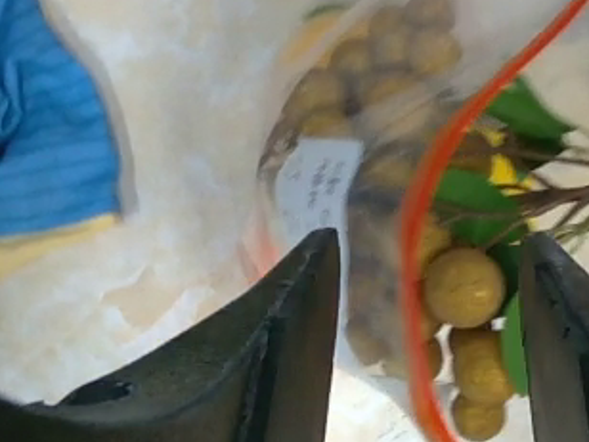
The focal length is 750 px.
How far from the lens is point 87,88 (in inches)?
16.50

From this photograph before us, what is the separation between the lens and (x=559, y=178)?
0.266 m

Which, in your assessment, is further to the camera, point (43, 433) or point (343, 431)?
point (343, 431)

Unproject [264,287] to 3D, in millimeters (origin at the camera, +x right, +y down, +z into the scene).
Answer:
(-4, 10, 117)

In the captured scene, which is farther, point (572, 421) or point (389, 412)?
point (389, 412)

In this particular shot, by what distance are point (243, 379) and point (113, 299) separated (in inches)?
14.18

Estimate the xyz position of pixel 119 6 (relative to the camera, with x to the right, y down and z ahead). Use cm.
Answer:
(-9.8, -12.2, 43.6)

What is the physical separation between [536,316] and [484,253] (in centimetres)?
13.2

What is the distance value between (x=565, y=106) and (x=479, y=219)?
229 millimetres

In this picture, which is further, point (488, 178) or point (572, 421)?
point (488, 178)

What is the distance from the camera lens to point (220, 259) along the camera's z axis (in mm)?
435

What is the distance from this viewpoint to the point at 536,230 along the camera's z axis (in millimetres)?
264

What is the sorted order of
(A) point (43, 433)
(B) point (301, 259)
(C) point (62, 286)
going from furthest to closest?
(C) point (62, 286) > (B) point (301, 259) > (A) point (43, 433)

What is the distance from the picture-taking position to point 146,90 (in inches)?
17.15

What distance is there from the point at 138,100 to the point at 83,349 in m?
0.138

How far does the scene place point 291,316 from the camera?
0.343 ft

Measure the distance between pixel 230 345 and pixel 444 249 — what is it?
178mm

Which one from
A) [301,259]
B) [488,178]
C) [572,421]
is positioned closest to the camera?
[572,421]

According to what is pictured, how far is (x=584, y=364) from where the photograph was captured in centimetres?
8.6

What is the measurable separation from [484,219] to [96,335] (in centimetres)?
25.3

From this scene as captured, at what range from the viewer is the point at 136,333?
43.3 centimetres

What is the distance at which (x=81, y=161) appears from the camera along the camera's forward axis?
16.27 inches

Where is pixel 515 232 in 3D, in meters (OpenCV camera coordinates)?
(0.078, 0.004, 0.259)
